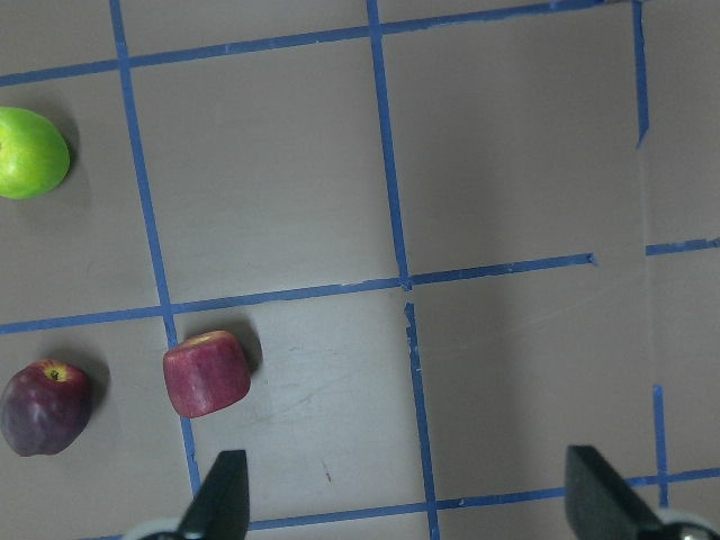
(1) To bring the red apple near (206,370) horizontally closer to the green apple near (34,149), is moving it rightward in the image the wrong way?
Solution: yes
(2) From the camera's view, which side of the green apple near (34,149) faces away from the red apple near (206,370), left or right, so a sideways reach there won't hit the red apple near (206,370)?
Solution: left
